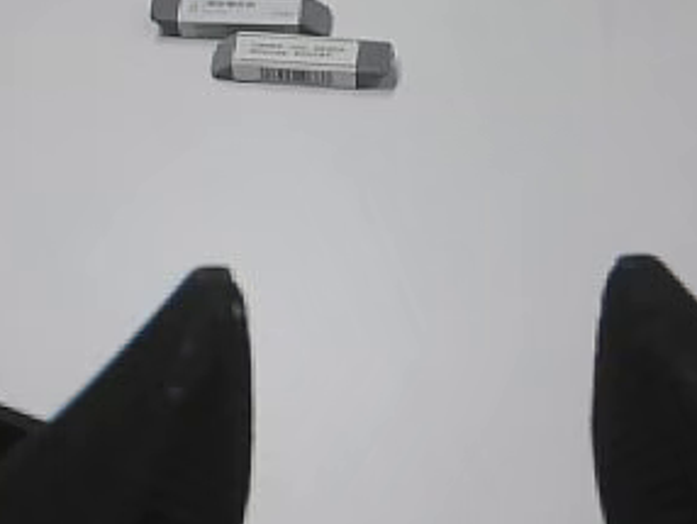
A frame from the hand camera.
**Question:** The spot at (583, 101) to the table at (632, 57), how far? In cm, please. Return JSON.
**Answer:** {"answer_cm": 2.7}

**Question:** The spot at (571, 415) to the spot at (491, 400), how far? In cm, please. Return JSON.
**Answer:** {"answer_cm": 2.4}

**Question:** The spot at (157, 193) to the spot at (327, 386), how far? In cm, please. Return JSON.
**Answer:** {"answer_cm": 9.0}

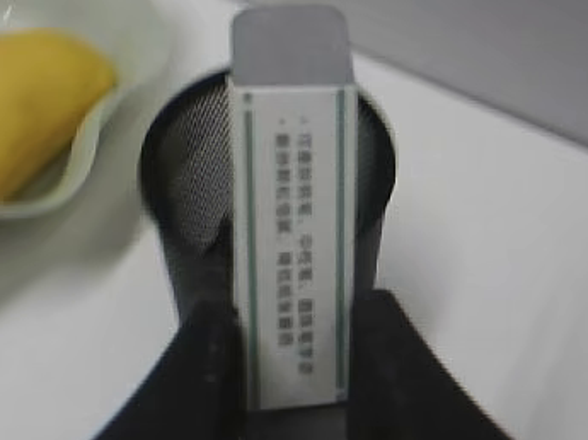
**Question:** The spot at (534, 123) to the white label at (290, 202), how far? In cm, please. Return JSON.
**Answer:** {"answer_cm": 31.6}

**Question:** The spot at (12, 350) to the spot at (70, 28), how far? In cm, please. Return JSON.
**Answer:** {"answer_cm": 17.7}

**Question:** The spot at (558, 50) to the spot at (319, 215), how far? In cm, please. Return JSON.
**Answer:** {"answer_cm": 28.6}

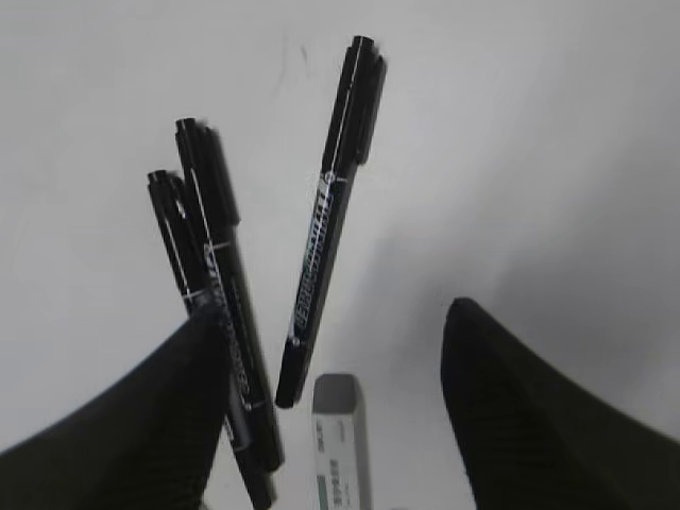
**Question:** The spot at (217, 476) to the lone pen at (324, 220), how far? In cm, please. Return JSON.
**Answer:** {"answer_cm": 11.6}

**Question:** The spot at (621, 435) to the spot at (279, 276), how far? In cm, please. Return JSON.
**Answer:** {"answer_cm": 14.3}

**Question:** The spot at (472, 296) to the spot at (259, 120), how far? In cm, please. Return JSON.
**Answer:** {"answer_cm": 10.1}

